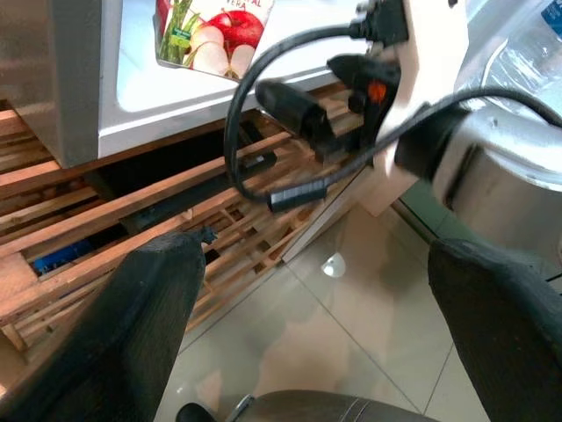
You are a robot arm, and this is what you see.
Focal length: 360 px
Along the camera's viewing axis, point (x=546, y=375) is 59 millimetres out.
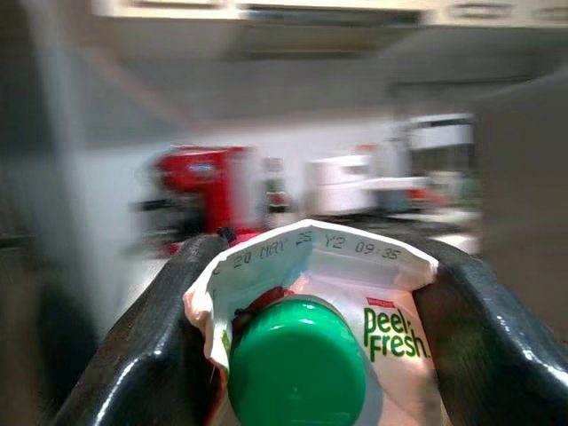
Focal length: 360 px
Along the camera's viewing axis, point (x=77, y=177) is 980 millimetres out.
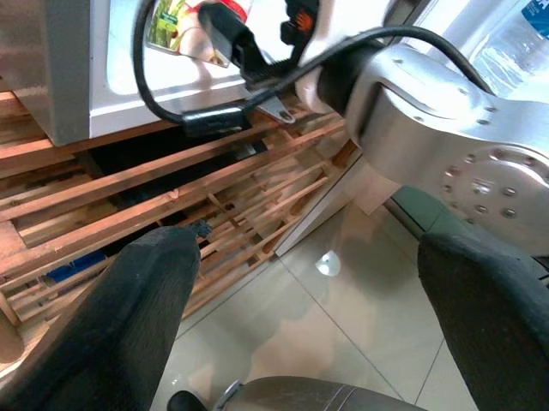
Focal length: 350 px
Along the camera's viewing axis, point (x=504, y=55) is 354 millimetres out.
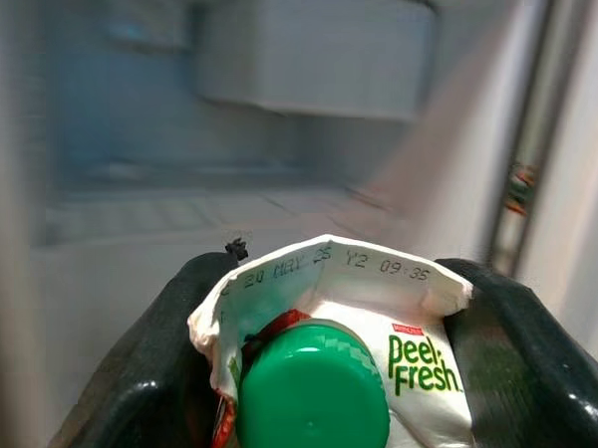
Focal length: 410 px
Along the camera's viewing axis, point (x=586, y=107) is 286 millimetres out.
